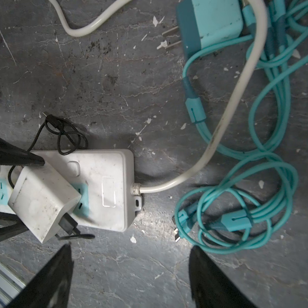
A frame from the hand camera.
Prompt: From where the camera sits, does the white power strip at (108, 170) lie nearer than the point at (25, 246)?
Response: yes

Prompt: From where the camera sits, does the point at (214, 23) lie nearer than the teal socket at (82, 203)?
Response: yes

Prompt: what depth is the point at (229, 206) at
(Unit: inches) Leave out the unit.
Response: 7.0

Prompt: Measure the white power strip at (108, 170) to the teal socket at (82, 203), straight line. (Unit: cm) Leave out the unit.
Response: 4.8

